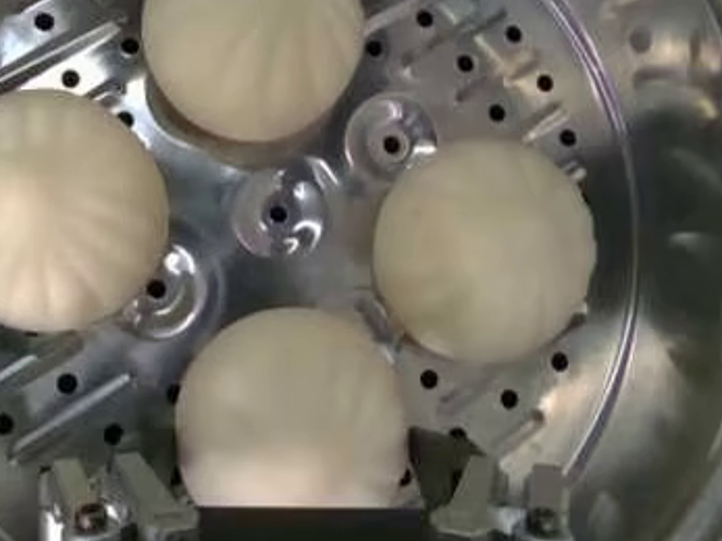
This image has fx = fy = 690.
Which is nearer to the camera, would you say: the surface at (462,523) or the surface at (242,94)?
The surface at (462,523).
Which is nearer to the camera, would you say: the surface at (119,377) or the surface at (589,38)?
The surface at (119,377).
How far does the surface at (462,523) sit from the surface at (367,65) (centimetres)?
17.8 cm.
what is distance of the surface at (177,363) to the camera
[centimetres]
24.1 cm.
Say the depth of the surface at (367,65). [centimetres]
27.2 cm.
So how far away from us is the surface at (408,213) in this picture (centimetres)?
24.3 cm.
